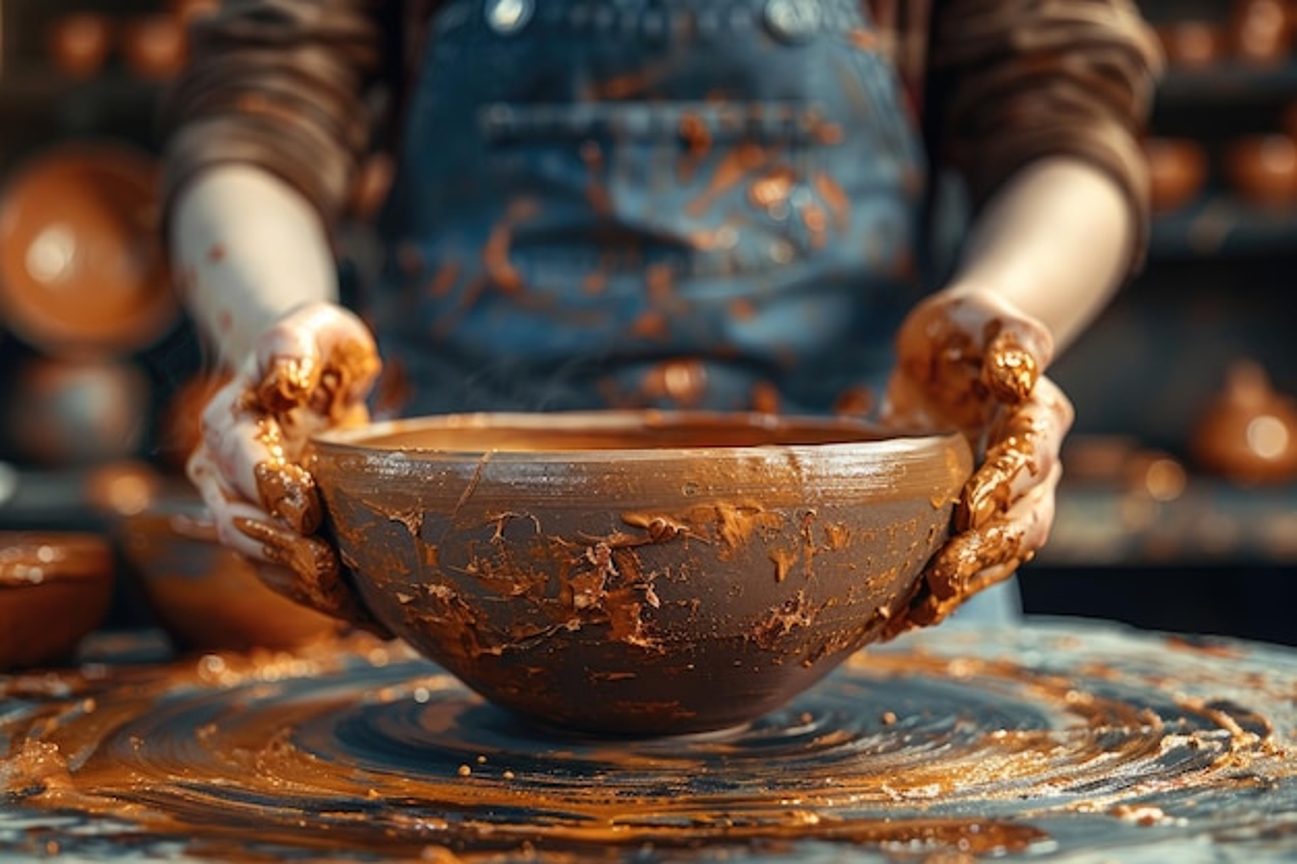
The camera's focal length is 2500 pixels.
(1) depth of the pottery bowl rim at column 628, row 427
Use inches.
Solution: 46.6 in
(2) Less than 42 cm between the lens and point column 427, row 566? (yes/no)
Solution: no
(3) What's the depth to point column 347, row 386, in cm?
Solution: 113.4 cm
